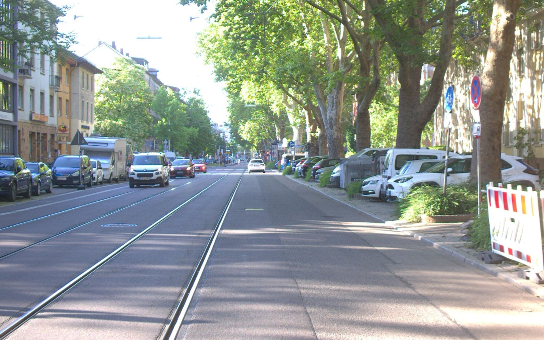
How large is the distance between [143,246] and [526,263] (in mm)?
6696

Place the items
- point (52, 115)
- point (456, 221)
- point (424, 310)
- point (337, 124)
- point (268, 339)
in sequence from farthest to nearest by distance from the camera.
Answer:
point (52, 115) → point (337, 124) → point (456, 221) → point (424, 310) → point (268, 339)

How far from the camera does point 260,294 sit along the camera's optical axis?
35.1 feet

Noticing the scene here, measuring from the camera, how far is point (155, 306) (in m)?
9.98

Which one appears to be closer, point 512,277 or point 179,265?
point 512,277

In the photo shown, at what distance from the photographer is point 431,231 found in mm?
20651

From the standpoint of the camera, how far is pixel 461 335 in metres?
8.55

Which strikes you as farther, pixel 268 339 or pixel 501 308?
pixel 501 308

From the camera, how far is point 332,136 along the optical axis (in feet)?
247

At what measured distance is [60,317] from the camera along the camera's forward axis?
9.21 m

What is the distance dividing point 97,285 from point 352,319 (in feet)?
12.0

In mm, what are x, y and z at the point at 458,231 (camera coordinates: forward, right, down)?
(20078, 3899, 1333)

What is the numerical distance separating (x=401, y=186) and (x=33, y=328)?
1846cm

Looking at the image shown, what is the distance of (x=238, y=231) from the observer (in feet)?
65.2

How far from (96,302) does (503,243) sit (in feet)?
20.6

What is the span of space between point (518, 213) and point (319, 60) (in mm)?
50602

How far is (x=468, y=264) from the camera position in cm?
1467

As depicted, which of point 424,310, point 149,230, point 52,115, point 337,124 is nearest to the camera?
point 424,310

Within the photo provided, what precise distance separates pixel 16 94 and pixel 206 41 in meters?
18.2

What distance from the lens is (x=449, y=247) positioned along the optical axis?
1667 centimetres

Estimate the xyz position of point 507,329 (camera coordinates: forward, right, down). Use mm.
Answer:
(8879, 2175, 1480)

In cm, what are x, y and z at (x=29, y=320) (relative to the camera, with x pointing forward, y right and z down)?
(902, -223, 142)

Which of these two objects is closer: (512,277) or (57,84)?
(512,277)
